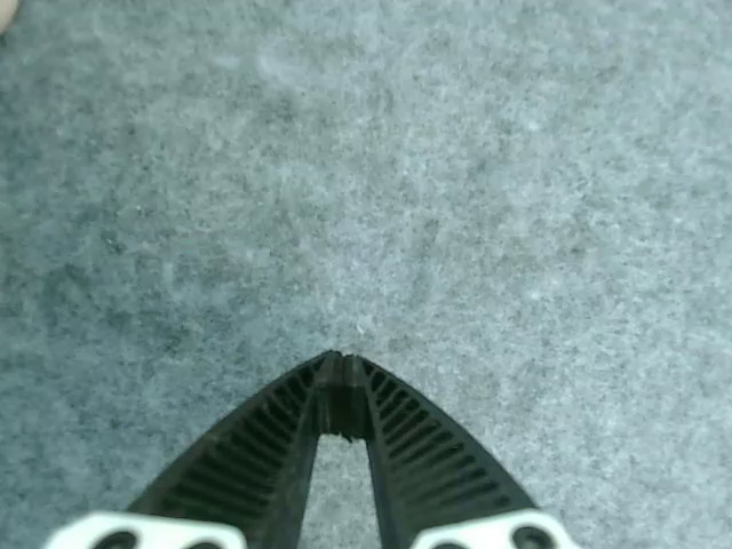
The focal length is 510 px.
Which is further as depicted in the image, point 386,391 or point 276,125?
point 276,125

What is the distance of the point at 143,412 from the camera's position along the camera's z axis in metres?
0.13

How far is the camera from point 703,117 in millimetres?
155

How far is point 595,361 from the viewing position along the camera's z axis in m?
0.14

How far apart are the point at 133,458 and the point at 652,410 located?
139 millimetres

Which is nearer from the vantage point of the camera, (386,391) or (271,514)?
(271,514)

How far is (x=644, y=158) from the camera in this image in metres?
0.15

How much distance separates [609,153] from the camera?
0.492 feet

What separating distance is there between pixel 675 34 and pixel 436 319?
114mm

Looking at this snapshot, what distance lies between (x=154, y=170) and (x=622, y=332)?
0.442ft

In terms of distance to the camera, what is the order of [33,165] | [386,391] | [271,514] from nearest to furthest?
[271,514] → [386,391] → [33,165]

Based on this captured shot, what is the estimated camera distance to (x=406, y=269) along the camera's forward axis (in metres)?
0.14

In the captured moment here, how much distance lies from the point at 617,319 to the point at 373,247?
0.237 ft

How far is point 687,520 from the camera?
144 millimetres

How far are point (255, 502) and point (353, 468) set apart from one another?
57 mm

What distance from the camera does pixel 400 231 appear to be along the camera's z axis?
0.14 metres

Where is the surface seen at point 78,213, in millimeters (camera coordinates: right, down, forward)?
(-76, -16, 131)

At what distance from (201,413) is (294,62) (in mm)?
96

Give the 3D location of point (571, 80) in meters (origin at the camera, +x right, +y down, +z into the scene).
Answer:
(0.056, -0.057, 0.151)

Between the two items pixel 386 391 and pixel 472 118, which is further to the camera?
pixel 472 118

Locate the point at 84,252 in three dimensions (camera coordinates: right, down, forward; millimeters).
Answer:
(-74, -6, 130)

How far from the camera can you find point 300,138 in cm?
13.9

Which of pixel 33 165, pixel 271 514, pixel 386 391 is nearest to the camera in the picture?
pixel 271 514
